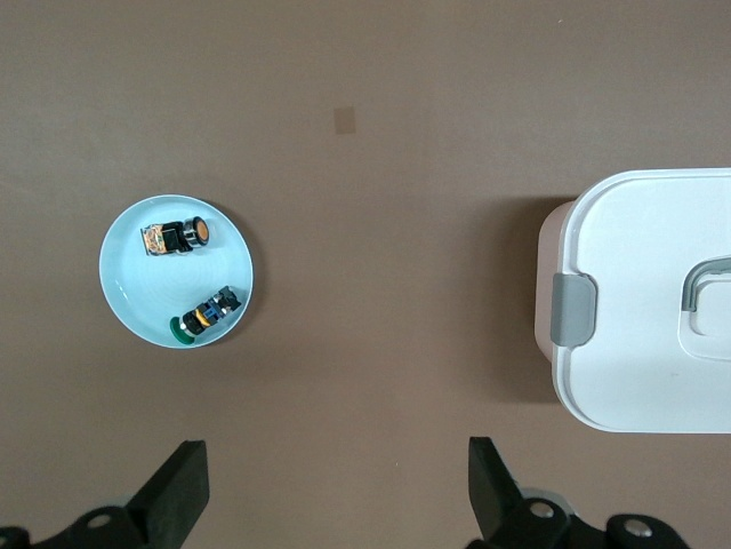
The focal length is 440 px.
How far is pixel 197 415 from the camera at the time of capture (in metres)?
0.572

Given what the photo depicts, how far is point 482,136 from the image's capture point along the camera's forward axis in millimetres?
513

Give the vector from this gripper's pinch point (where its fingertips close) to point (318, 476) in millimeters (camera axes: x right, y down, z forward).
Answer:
(-57, 197, 418)

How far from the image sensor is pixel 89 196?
53.1 centimetres

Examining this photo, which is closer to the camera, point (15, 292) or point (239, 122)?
point (239, 122)

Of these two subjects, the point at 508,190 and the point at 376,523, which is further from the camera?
the point at 376,523

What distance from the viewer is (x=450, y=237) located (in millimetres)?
531

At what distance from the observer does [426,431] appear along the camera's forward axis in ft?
1.869

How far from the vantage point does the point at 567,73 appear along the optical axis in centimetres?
50.0

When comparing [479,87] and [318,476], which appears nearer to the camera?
[479,87]

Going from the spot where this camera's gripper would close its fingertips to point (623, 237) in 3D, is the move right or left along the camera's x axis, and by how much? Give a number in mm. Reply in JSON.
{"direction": "right", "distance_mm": 227}

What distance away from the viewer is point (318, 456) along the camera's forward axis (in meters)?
0.578

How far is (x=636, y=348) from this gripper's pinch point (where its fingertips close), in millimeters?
333

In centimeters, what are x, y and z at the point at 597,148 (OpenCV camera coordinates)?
(26.6, -15.3, 51.2)

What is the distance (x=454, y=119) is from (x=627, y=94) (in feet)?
0.656

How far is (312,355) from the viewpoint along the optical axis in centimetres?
55.7

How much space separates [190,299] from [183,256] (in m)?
0.053

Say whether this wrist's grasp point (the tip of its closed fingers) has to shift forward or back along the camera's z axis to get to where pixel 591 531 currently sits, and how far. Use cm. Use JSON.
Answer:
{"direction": "back", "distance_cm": 6.1}

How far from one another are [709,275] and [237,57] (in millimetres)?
525

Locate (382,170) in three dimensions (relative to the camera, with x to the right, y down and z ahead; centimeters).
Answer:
(1.5, -12.7, 52.1)

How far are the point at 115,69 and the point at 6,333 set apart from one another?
0.358 m

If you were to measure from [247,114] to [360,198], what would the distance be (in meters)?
0.163

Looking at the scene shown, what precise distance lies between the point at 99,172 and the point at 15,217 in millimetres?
122

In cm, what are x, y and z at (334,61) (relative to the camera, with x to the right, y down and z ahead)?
(-4.0, -24.9, 50.2)

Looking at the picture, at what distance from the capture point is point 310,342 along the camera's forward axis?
554 millimetres
